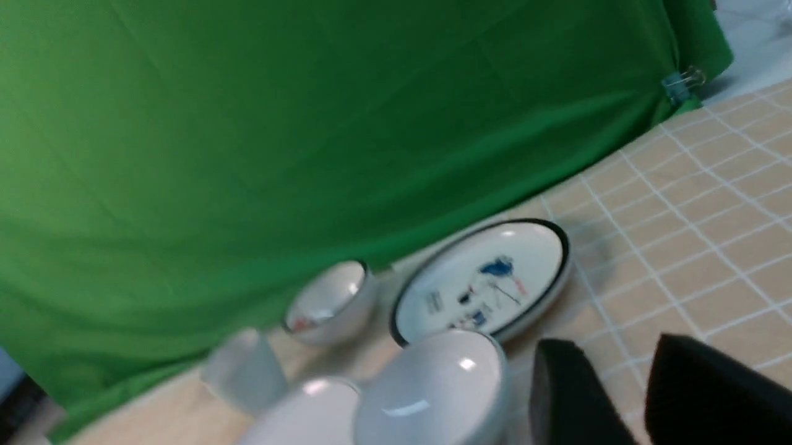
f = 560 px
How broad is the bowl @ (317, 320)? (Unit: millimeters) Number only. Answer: 103
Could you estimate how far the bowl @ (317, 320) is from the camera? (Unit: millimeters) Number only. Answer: 625
